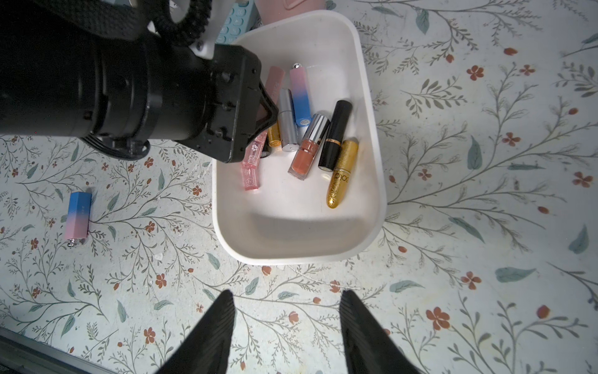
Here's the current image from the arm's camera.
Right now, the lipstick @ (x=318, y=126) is 19.8 centimetres from the gripper tips.
